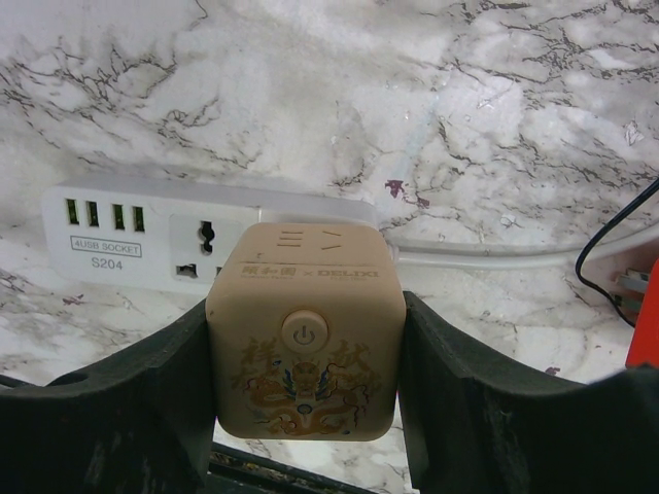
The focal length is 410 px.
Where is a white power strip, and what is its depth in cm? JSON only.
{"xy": [138, 232], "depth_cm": 18.8}
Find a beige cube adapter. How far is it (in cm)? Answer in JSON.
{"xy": [305, 303], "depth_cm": 10.9}
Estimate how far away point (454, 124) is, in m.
0.194
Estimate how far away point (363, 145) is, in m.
0.199
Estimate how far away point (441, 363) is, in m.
0.081
